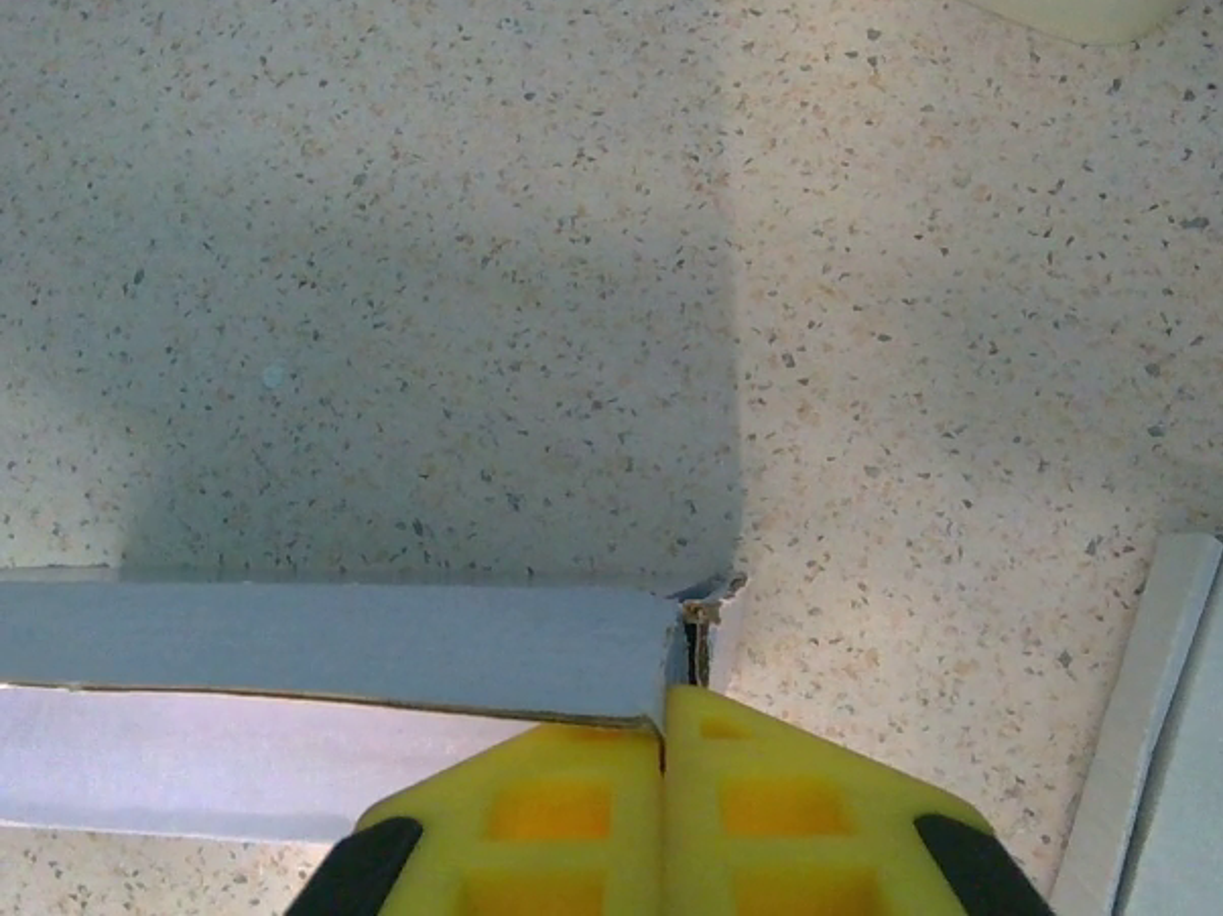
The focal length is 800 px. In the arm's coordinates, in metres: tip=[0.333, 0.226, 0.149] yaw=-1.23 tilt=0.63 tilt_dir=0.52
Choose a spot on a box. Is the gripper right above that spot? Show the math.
Box: at (206, 711)
Where the gripper would land: (725, 635)
Error right in the image: about -0.060 m
Error up in the image: about 0.002 m
Image right, in the arm's axes = (cos(yaw), sin(yaw)) = (cos(-1.23), sin(-1.23)) = (0.334, -0.942)
Image up, in the arm's axes = (-sin(yaw), cos(yaw)) = (0.942, 0.334)
Move = error right * image right + error up * image up = -0.060 * (0.334, -0.942) + 0.002 * (0.942, 0.334) = (-0.018, 0.057) m
New position = tip + move = (0.333, 0.226) + (-0.018, 0.057) = (0.315, 0.283) m
Length of the move = sqrt((-0.018)^2 + 0.057^2) = 0.060 m
Lined up (within 0.02 m)? 0.060 >= 0.02, so no
